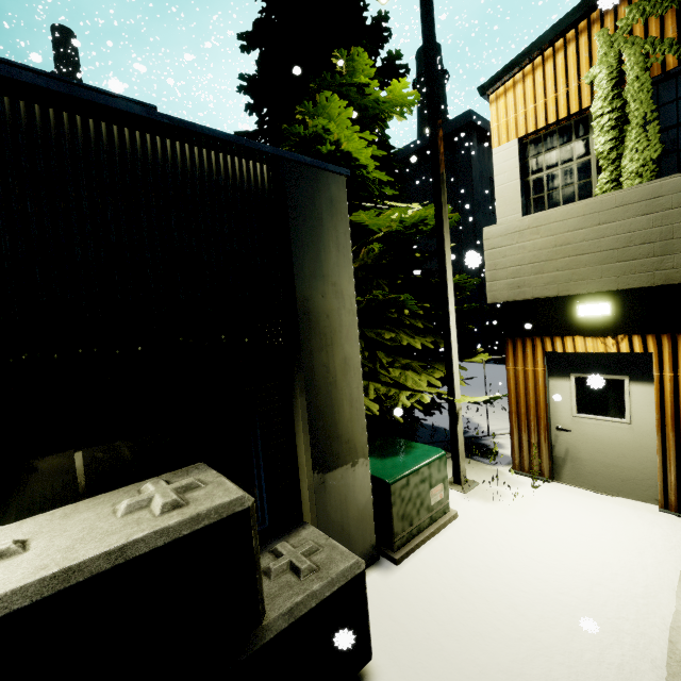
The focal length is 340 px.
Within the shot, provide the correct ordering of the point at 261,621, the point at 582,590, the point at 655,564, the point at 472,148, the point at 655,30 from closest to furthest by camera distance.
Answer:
the point at 261,621 < the point at 582,590 < the point at 655,564 < the point at 655,30 < the point at 472,148

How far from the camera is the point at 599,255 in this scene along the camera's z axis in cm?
543

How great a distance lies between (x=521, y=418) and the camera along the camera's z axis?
6781mm

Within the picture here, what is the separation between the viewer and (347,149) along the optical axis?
607 centimetres

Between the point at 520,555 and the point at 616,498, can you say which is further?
the point at 616,498

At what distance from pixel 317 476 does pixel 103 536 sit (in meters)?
2.29

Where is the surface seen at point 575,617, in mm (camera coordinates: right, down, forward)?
(2389, 2822, 3467)

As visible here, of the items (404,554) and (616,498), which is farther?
(616,498)

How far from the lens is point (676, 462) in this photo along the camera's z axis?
513 centimetres

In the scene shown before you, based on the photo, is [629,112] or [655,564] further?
[629,112]

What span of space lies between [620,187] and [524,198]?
1.48 metres

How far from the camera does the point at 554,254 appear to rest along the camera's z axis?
19.4ft

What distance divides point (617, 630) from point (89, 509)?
4790mm

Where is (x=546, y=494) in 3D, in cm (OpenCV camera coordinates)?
(362, 270, 599)

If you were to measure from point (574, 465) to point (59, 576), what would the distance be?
7393mm

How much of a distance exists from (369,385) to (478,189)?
70.3 ft

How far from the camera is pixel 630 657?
3055mm

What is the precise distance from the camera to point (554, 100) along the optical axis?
5844 millimetres

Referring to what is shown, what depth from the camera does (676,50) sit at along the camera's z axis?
15.4 ft

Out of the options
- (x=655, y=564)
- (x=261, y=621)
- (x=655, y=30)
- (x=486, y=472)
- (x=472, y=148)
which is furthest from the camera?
(x=472, y=148)

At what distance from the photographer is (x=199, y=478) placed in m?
2.71

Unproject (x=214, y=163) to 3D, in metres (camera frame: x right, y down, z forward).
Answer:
(-1.28, -1.80, 3.45)

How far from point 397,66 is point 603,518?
9598mm
